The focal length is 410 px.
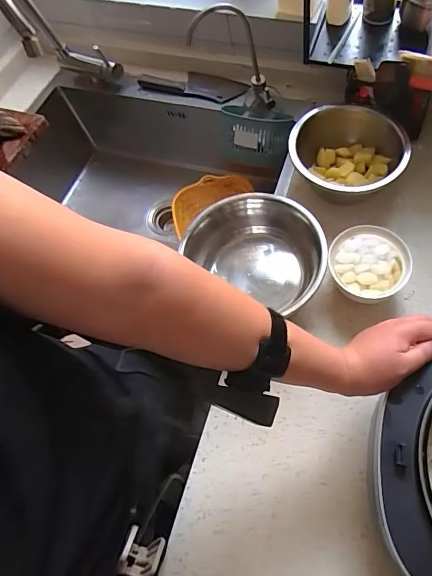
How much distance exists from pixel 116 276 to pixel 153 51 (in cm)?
84.8

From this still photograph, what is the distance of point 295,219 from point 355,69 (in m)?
0.297

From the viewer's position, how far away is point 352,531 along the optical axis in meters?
0.532

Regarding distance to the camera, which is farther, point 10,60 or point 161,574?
point 10,60

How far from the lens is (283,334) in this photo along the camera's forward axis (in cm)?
40.7

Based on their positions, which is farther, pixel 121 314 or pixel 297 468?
pixel 297 468

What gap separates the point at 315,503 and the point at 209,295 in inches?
14.34

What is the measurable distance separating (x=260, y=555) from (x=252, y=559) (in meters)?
0.011

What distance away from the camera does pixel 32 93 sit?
1021mm

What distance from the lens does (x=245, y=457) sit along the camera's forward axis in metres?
0.595

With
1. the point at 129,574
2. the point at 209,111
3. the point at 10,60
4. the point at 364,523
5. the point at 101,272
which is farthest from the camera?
the point at 10,60

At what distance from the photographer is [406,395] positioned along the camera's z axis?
429 millimetres

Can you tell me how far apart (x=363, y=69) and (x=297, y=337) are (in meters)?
0.532

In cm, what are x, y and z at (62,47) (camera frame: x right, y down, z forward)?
(-31.9, -54.5, 93.1)

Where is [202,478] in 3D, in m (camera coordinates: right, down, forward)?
(-0.003, 0.251, 0.599)

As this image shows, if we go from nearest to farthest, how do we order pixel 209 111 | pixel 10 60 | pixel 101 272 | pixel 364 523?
pixel 101 272, pixel 364 523, pixel 209 111, pixel 10 60

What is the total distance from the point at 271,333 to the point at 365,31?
68.9cm

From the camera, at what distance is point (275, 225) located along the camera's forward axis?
0.730 m

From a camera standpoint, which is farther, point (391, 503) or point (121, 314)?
point (391, 503)

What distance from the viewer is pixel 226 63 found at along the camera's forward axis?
88.6 cm

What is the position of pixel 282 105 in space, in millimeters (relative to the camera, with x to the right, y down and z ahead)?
(167, -429, 883)

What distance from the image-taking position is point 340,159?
75.2 cm

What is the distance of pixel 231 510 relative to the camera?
1.893ft
